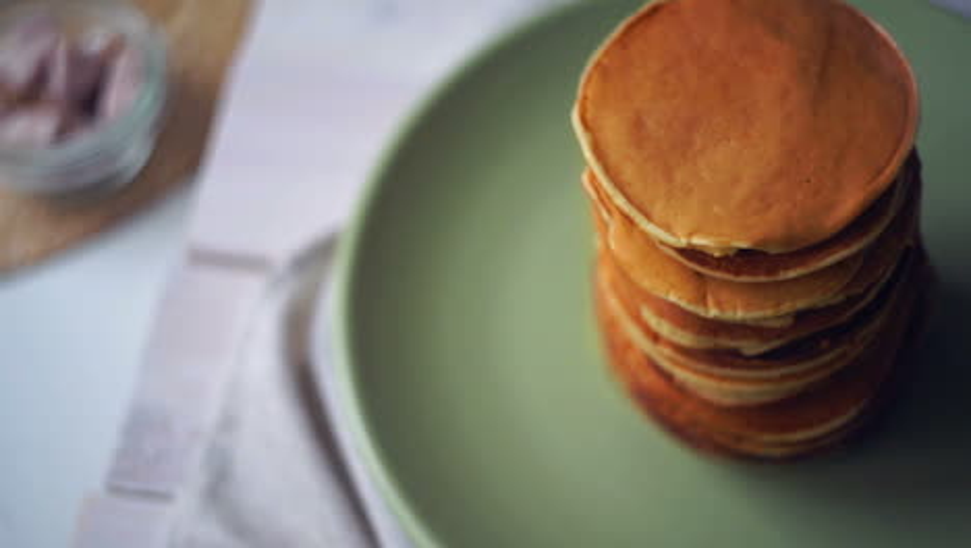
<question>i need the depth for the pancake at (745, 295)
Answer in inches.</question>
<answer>Looks like 20.9 inches.</answer>
